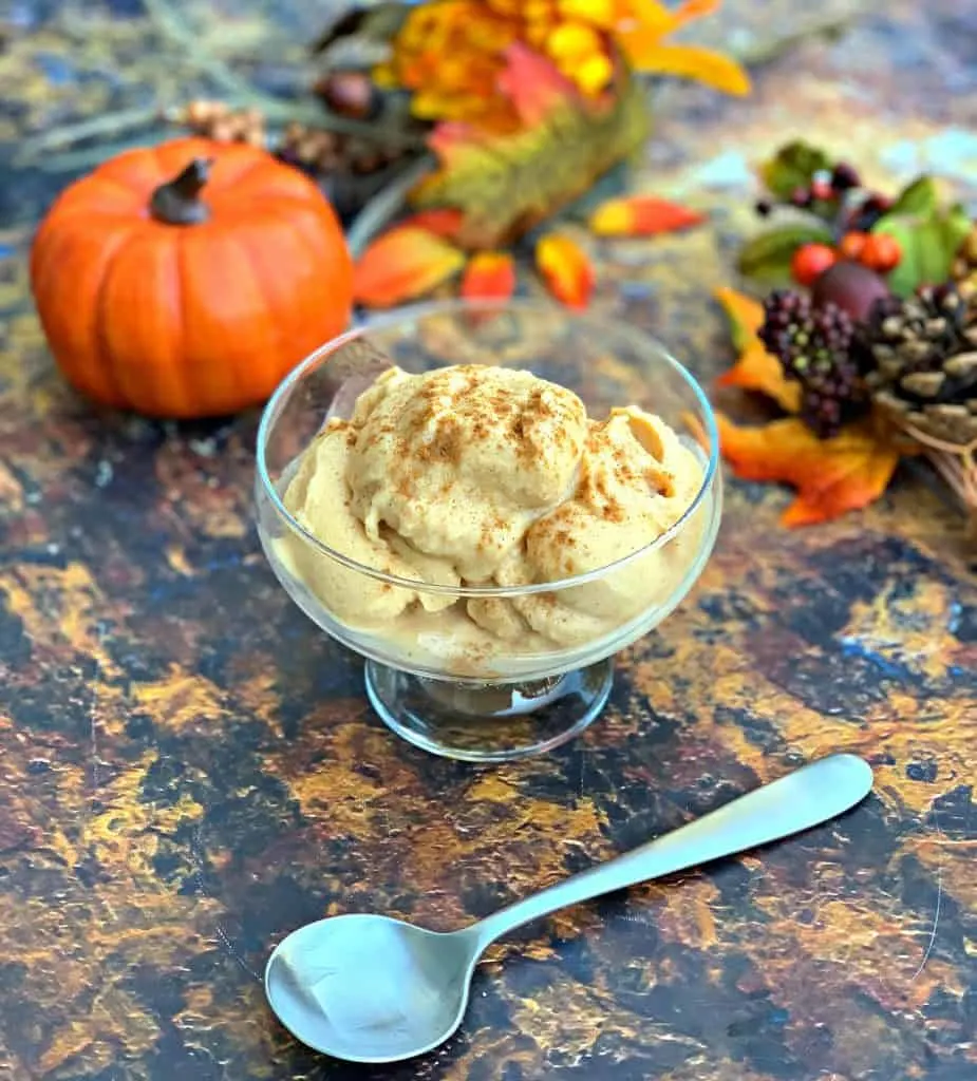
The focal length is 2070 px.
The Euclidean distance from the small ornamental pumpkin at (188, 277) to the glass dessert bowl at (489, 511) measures 6 inches.
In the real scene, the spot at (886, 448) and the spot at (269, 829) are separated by 8 inches, point to point.
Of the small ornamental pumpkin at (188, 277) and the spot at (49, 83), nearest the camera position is the small ornamental pumpkin at (188, 277).
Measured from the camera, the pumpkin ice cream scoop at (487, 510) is 18 inches away.
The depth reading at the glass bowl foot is 19 inches.
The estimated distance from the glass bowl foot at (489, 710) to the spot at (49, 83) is 14 inches.
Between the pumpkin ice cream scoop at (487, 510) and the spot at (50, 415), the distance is 7 inches.
